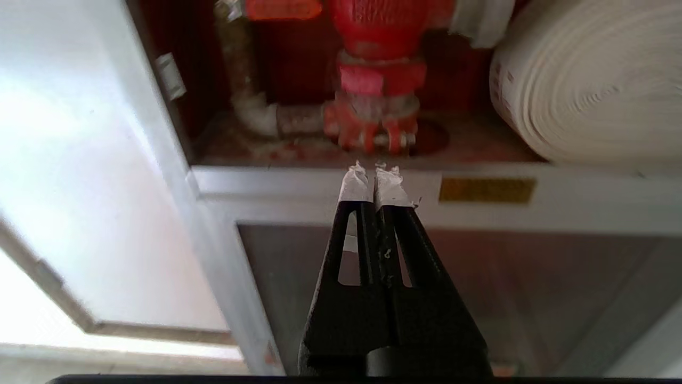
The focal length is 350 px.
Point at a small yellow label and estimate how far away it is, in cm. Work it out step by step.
Position in the image: (510, 191)
Endpoints: (440, 190), (533, 191)
Apparent span = √((533 - 440)² + (191 - 190)²) = 93 px
Physical span ≈ 9.4 cm
Depth = focal length · physical span / apparent span = 350 · 9.4 / 93 = 35.4 cm
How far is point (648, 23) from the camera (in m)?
0.281
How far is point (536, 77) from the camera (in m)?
0.316
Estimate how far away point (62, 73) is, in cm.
54.6
